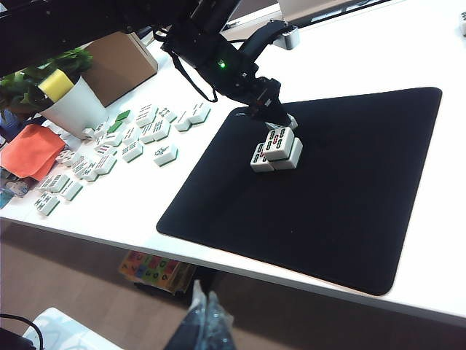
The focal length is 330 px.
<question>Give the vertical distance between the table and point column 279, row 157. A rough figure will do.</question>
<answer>Measured up from the table, point column 279, row 157 is at 3 centimetres.</answer>
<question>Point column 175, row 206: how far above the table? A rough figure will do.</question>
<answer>Measured up from the table, point column 175, row 206 is at 0 centimetres.</answer>
